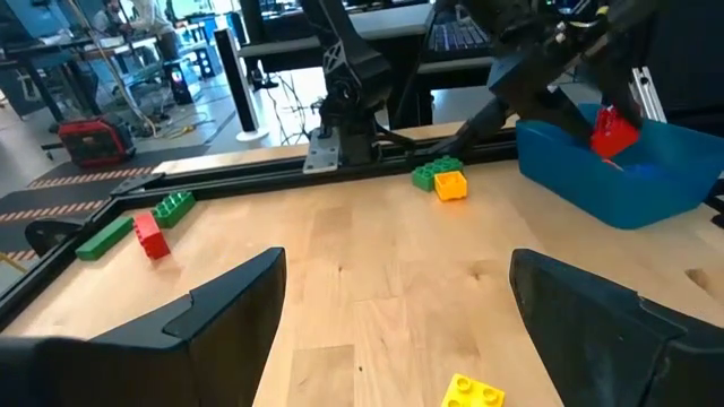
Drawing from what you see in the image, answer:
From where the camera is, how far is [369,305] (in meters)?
0.323

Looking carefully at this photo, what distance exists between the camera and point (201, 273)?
39.3 cm

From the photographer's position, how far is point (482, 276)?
335mm

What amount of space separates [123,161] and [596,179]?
145.60 inches

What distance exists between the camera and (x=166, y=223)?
1.573ft

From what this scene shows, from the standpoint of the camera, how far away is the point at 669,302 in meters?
0.284

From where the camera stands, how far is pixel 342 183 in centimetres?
52.7

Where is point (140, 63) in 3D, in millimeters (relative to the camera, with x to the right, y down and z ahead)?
(-2448, -1566, 3965)

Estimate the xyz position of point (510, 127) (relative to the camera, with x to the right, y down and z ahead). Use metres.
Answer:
(0.232, -0.127, 0.582)

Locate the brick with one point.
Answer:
[613,130]

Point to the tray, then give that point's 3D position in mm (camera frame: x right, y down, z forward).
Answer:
(634, 182), at (246, -22, 331)

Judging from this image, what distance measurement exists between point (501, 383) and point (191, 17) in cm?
509.8

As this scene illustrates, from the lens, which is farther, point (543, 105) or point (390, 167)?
point (390, 167)

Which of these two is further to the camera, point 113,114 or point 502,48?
point 113,114

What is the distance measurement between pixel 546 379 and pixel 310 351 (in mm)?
172

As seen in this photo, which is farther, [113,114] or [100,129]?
[113,114]

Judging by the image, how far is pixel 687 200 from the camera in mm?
361

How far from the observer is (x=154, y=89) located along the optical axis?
4.168 meters

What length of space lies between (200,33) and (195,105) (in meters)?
1.004
